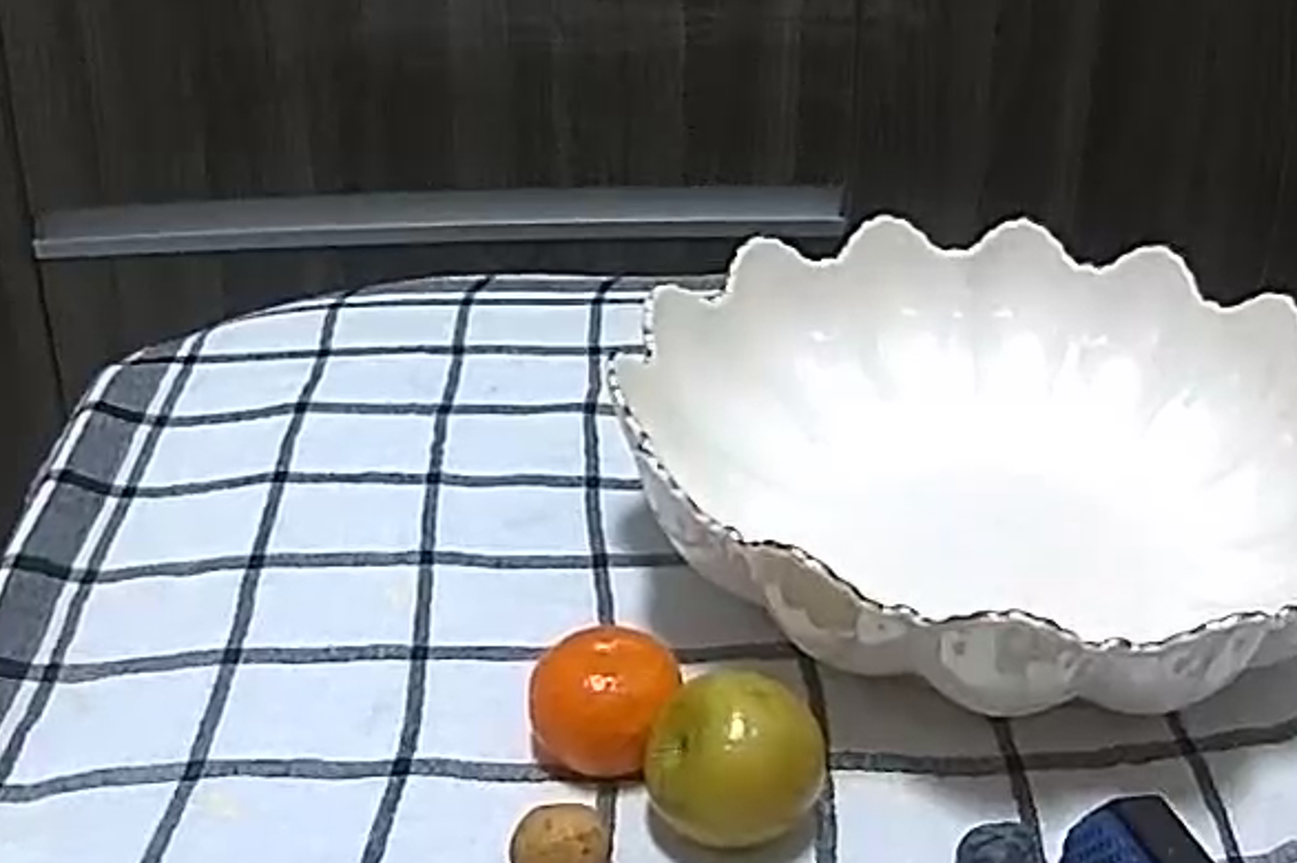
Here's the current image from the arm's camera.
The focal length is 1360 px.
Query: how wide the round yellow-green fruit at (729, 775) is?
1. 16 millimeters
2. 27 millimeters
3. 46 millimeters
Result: 3. 46 millimeters
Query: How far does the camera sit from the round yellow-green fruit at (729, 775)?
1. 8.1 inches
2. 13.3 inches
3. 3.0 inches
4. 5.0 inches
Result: 2. 13.3 inches
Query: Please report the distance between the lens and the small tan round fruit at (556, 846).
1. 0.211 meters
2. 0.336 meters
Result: 2. 0.336 meters
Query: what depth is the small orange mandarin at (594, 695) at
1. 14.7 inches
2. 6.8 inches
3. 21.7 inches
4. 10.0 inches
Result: 1. 14.7 inches
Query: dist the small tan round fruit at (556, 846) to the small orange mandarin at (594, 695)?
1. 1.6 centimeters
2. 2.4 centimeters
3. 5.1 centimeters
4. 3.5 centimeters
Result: 3. 5.1 centimeters
